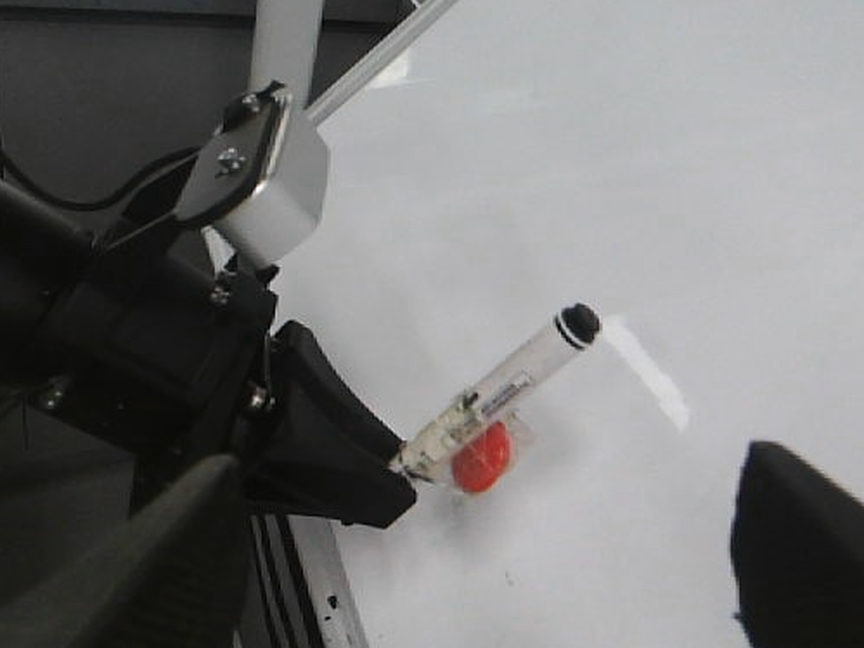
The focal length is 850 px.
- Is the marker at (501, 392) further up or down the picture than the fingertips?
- up
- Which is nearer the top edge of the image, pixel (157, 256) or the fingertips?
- pixel (157, 256)
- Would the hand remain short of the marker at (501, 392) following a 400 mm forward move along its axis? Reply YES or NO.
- NO
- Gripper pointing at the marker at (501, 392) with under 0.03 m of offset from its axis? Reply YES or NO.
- NO
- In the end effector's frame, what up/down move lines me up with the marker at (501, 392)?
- down by 67 mm
